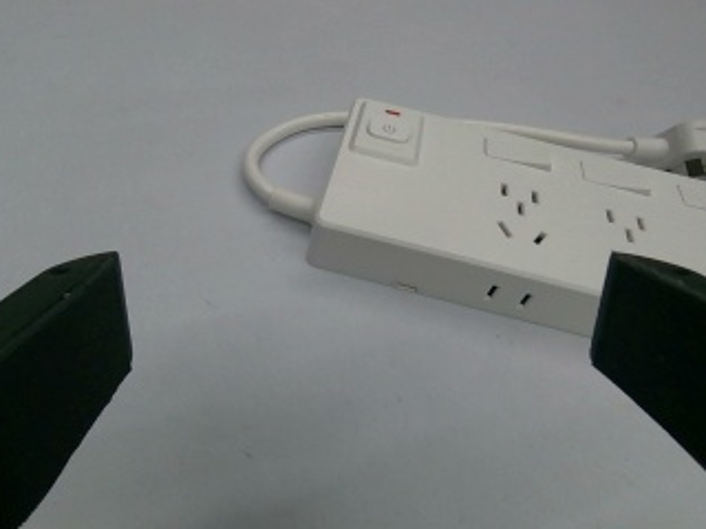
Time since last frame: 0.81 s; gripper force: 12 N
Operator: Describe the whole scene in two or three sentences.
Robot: A white power strip lies on a plain, pale grey surface, with its white cord looping out from the left end and running behind it to a plug at the right edge. Two dark gripper fingers reach in from the lower left and lower right. The right end of the strip is cut off by the edge of the picture.
Operator: camera to the plug located at 704,142 distance pls
Robot: Roughly 23.5 cm.
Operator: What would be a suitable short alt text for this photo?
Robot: White power strip on a pale surface between two dark gripper fingers.
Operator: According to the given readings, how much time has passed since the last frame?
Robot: 0.81 s
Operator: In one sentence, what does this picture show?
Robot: It shows a white power strip with its cord and plug resting on a light grey surface, seen between two dark gripper fingers.
Operator: As seen in the photo, which lies farther from the camera: point 665,144 or the rocker switch located at 387,131?
Robot: Point 665,144 lies farther out.
